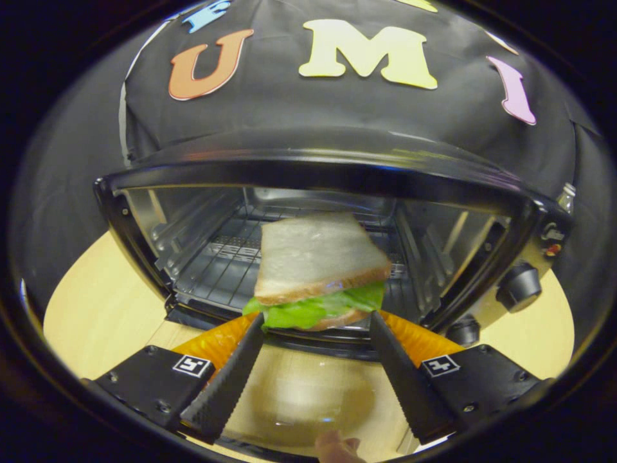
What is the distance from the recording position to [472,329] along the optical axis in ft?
0.390

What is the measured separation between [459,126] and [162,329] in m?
0.769

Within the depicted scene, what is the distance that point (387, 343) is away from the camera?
0.100 metres

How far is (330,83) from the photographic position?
40.1 cm

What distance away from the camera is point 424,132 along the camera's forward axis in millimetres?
423

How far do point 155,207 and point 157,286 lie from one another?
9.7 cm

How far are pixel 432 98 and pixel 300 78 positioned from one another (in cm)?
34.9

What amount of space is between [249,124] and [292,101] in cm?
13.4

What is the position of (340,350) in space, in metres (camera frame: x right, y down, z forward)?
(0.029, 0.126, 0.163)

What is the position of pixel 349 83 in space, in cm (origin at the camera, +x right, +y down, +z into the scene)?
(9.9, -42.9, 39.2)

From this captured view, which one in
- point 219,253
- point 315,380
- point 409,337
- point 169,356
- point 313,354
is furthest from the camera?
point 219,253

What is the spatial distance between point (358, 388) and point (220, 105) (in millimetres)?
721

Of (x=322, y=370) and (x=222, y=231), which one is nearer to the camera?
(x=322, y=370)

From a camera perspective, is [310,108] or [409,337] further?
[310,108]

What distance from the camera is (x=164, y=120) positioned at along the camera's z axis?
1.591 feet

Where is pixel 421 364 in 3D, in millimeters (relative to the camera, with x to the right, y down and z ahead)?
(49, 67, 63)

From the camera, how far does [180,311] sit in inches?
7.36

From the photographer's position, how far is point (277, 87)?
0.418 metres

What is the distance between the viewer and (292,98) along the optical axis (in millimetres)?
436

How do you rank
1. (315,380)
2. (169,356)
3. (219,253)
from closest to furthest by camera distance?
(169,356)
(315,380)
(219,253)

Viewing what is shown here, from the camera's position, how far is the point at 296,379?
0.144 metres

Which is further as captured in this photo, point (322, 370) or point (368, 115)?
point (368, 115)

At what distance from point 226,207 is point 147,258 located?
0.484 feet
